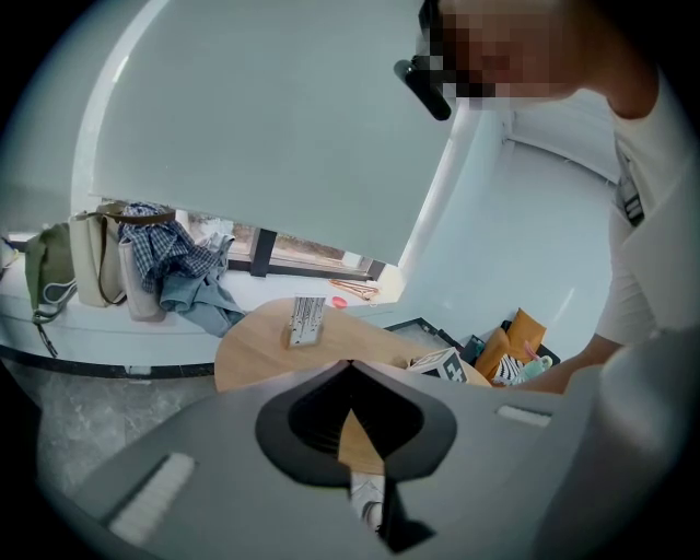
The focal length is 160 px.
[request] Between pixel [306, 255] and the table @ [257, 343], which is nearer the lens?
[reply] table @ [257, 343]
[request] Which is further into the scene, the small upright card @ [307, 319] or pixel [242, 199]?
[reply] pixel [242, 199]
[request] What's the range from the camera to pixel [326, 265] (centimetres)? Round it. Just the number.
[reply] 115
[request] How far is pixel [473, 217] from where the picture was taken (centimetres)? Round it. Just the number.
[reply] 147
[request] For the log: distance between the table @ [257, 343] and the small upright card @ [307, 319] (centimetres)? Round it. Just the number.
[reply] 14
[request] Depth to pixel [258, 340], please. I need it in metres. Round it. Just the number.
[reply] 0.36
